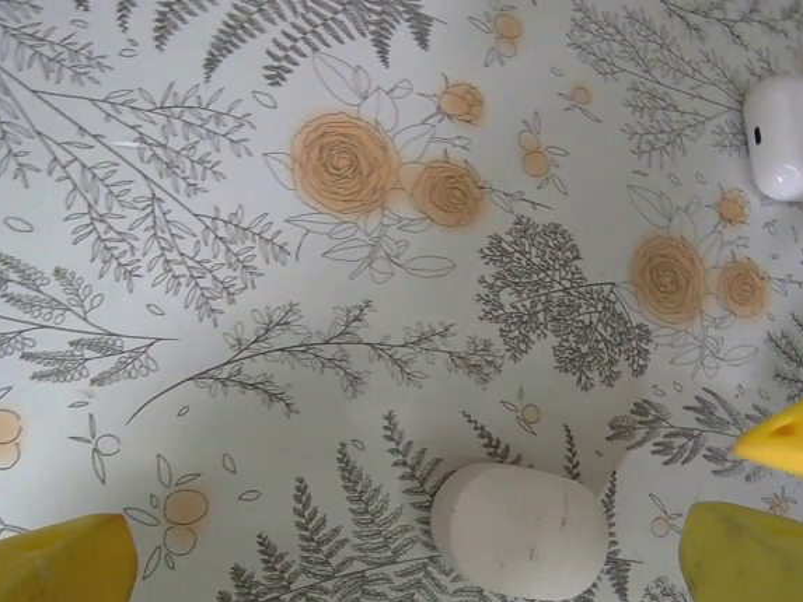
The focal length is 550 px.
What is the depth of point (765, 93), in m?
0.249
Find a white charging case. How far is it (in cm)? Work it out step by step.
Location: (791, 112)
Opposite edges: (791, 76), (791, 200)
Apparent span = 200 − 76 = 124 px
True span ≈ 5.7 cm
Distance from the camera = focal length × true span ÷ apparent span = 550 × 5.7 ÷ 124 = 25.3 cm
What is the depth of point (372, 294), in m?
0.197
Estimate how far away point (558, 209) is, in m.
0.225
